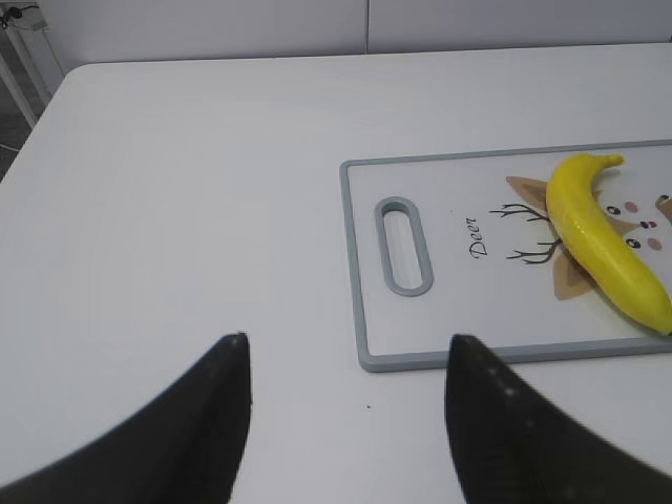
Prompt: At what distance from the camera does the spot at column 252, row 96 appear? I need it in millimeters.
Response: 617 mm

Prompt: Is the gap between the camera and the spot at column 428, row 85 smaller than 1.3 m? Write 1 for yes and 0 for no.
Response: 1

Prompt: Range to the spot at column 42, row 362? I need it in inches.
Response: 15.3 in

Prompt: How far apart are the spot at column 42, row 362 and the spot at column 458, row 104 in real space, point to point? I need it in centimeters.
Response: 48.0 cm

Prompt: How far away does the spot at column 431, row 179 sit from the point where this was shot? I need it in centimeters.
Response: 50.5 cm

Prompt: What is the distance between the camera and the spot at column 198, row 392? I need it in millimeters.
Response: 90 mm

